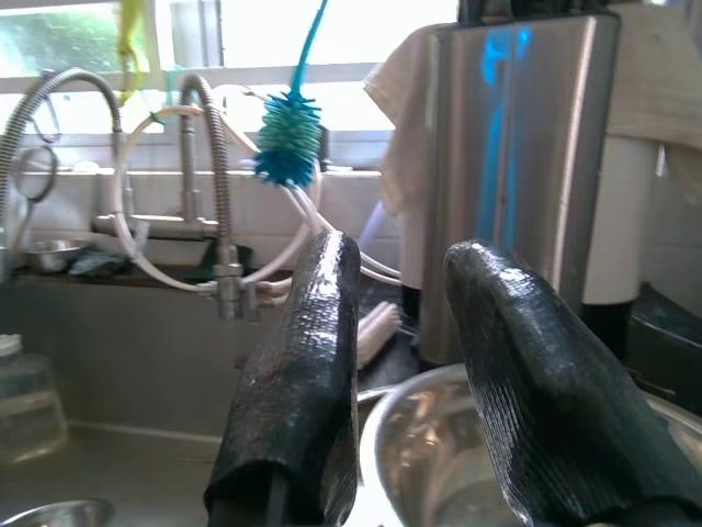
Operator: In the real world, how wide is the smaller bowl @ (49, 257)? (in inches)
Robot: 2.9 inches.
